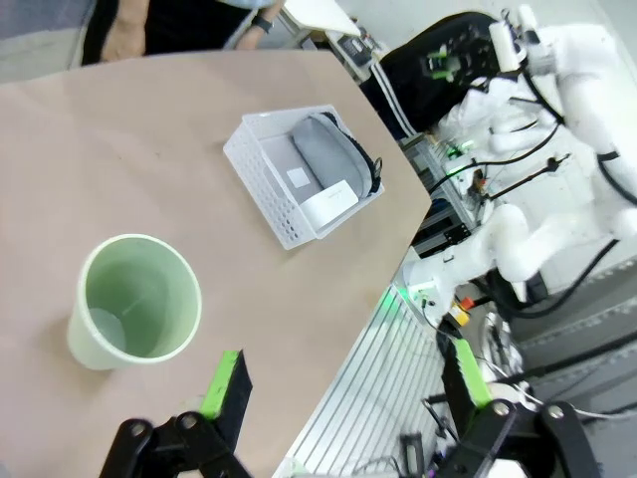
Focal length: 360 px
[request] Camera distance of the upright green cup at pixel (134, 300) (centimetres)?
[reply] 30.3 cm, roughly.
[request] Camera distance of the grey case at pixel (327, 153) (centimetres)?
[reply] 66.3 cm, roughly.
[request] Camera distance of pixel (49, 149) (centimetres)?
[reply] 33.3 cm, roughly.
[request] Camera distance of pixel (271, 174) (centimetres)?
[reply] 50.5 cm, roughly.
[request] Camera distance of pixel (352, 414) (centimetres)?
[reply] 70.9 cm, roughly.
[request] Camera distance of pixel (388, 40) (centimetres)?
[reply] 278.0 cm, roughly.
